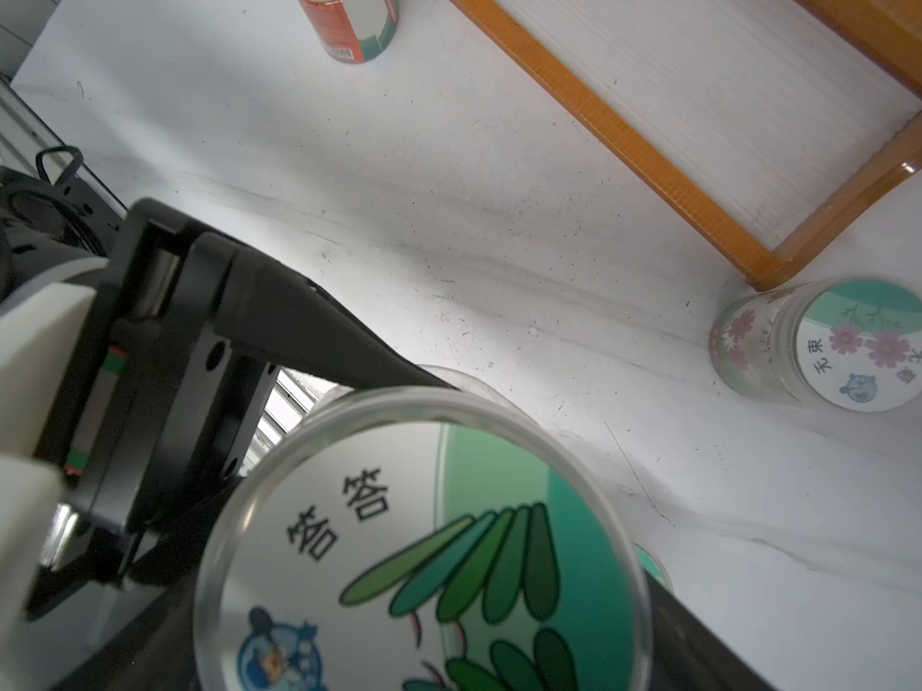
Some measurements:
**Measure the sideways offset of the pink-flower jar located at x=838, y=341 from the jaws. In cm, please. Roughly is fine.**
The left-right offset of the pink-flower jar located at x=838, y=341 with respect to the end effector is 26 cm right.

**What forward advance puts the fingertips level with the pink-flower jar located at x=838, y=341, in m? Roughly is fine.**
For the fingertips to be even with the pink-flower jar located at x=838, y=341, the arm must advance 0.15 m.

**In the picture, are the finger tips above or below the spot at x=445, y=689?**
The finger tips appear above the spot at x=445, y=689 in the picture.

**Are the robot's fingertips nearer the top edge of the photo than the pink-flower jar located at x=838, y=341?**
No.

